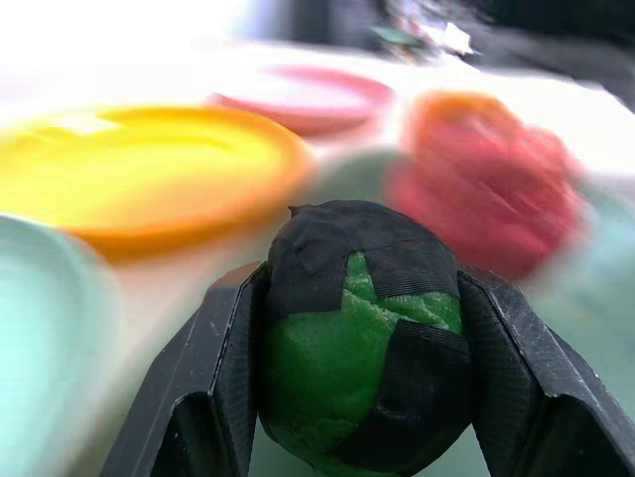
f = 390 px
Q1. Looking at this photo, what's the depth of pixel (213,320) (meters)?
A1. 0.07 meters

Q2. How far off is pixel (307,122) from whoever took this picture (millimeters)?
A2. 343 millimeters

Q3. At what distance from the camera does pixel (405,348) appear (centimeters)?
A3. 7 centimeters

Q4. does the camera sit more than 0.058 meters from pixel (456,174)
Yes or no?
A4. Yes

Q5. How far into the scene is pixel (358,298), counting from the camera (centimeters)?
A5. 7 centimeters

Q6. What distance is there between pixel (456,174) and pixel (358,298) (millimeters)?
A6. 93 millimeters

